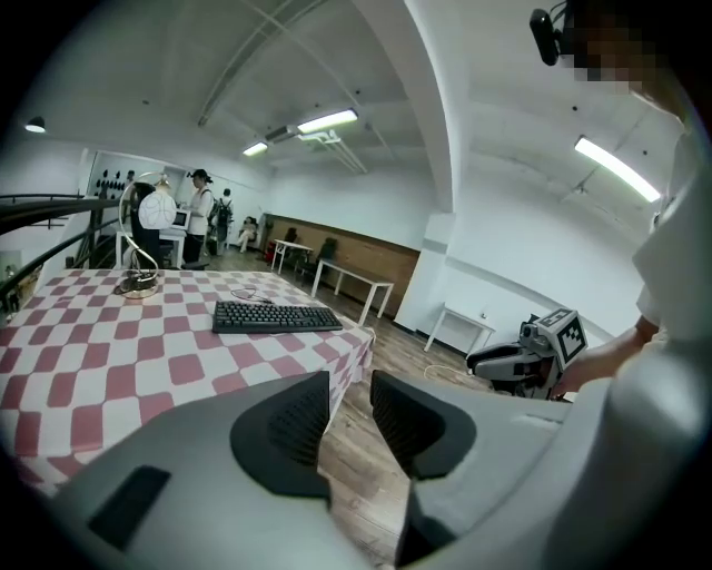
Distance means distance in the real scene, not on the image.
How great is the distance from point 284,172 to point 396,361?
651.0cm

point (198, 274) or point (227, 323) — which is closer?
point (227, 323)

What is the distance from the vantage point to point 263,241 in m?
5.603

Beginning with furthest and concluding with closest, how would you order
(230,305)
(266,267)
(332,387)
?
(266,267)
(332,387)
(230,305)

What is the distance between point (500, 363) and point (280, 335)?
54.4 centimetres

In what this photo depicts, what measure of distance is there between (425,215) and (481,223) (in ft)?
3.274

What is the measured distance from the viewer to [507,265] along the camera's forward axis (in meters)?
2.234

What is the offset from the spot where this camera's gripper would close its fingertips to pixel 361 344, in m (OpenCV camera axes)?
(0.013, 0.169, 0.522)

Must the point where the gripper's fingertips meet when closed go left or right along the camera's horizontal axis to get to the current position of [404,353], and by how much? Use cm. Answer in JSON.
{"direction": "right", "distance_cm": 67.7}

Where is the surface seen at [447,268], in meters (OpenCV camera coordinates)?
(1.623, -0.318, 2.757)

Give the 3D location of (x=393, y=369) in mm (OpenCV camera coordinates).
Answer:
(435, 948, 1816)

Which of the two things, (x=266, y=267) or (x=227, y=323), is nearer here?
(x=227, y=323)

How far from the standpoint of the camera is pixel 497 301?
2.358 meters

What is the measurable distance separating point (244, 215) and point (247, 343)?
6692mm

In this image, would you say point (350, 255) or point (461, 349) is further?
point (350, 255)

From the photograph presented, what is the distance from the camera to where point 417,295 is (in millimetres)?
2887

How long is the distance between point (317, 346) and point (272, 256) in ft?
16.142

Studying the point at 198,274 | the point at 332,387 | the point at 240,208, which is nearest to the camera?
the point at 332,387

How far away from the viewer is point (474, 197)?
2.402 metres

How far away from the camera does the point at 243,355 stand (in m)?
0.360

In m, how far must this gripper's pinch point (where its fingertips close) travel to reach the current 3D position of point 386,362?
2.018

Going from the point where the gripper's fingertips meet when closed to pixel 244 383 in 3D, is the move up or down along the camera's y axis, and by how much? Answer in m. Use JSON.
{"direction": "down", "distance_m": 0.150}

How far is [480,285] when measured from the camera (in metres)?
2.503

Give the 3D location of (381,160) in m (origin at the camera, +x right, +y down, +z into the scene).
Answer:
(0.568, -2.806, 3.239)

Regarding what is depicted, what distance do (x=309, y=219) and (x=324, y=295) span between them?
89.69 inches

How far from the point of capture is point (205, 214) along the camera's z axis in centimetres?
179.0

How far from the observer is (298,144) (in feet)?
11.319
